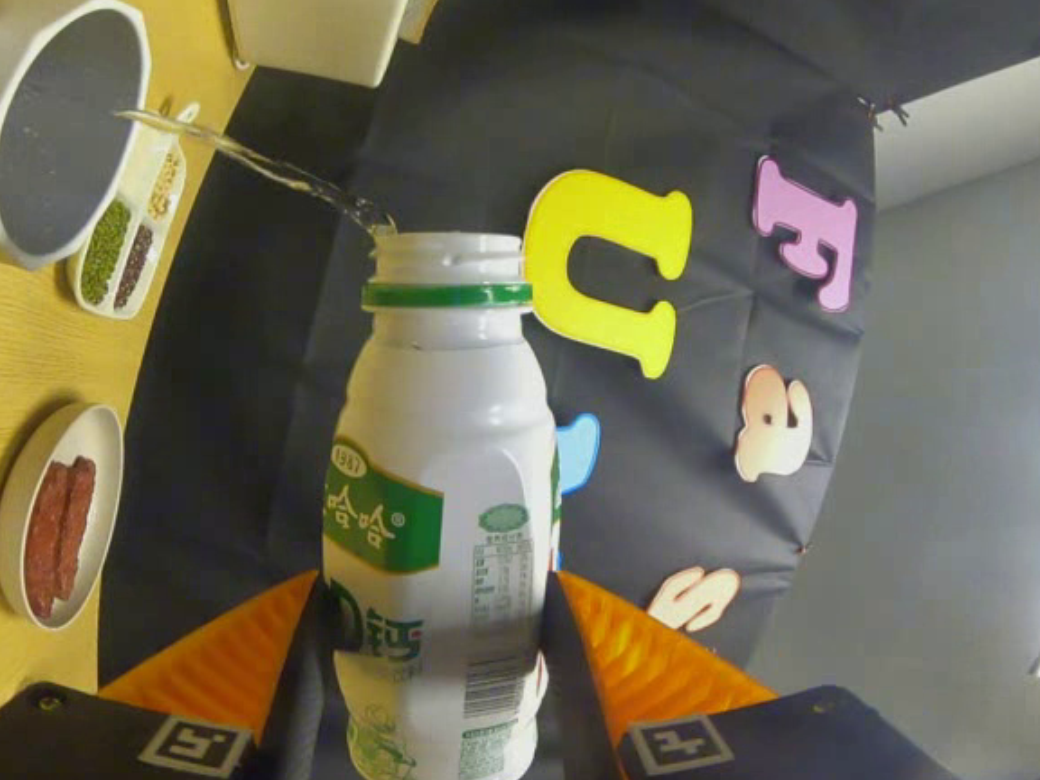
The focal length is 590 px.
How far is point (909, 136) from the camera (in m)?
1.33
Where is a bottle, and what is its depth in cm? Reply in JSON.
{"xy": [443, 463], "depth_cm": 10.8}
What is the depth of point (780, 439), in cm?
111.2
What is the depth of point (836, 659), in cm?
130.2
